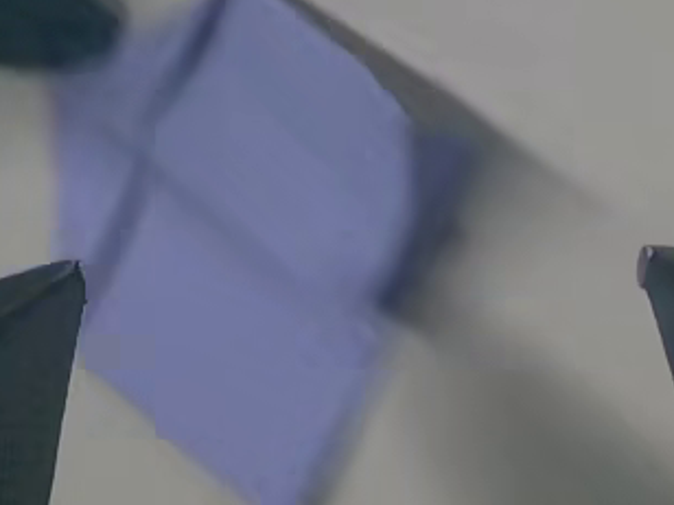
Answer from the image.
Find the difference in distance from the camera, the surface at <237, 27> versus the surface at <541, 440>. Use millimetres. Use a full sentence.
Answer:
The camera's distance to the surface at <237, 27> is greater than its distance to the surface at <541, 440> by 41mm.
Tell me how far into the scene the surface at <451, 269> sits, measured from the camera. Use millimetres. Tell me briefly.
Answer:
From the lens, the surface at <451, 269> is about 145mm away.
Please identify which of the surface at <165, 136> and the surface at <344, 385> is nearest the camera. Use a full sentence.
Answer:
Out of the surface at <165, 136> and the surface at <344, 385>, closest to the camera is the surface at <344, 385>.
Who's farther from the camera here, the surface at <252, 433> or the surface at <138, 127>? Use a full sentence.
Answer:
Comparing the surface at <138, 127> and the surface at <252, 433>, the more distant object is the surface at <138, 127>.
What distance separates the surface at <344, 385> from the surface at <451, 269> (millimetres)? Tell me briefly.
Answer:
Straight-line distance, the surface at <344, 385> to the surface at <451, 269>: 27mm.
how far between the surface at <138, 127> and the surface at <165, 136>
Use millimetres. Use a full sentence.
Answer:
Going straight from the surface at <138, 127> to the surface at <165, 136> covers 11mm.
